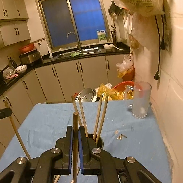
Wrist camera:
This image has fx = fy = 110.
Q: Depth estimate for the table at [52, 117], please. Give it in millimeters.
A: That's 554 millimeters.
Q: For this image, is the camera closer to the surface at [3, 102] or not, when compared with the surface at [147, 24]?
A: no
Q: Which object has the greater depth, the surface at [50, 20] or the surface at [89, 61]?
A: That would be the surface at [50, 20].
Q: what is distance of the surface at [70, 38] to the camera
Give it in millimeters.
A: I'd say 1902 millimeters.
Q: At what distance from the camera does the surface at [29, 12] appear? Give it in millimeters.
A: The surface at [29, 12] sits about 1501 millimeters away.
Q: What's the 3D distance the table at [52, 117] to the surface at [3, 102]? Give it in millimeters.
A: Estimated: 827 millimeters.
